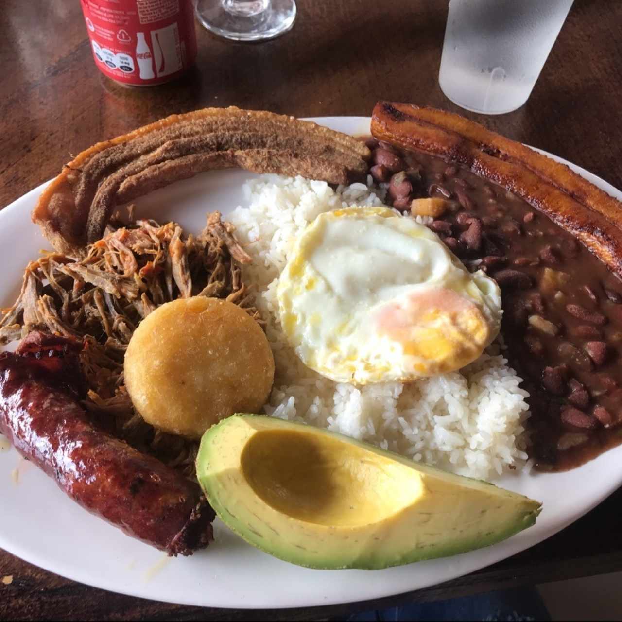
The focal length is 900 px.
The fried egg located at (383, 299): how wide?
The true width of the fried egg located at (383, 299) is 11.0 cm.
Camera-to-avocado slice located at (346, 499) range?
The distance from the camera to the avocado slice located at (346, 499) is 37.6 cm.
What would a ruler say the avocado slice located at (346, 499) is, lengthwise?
The longest visible dimension of the avocado slice located at (346, 499) is 13.7 cm.
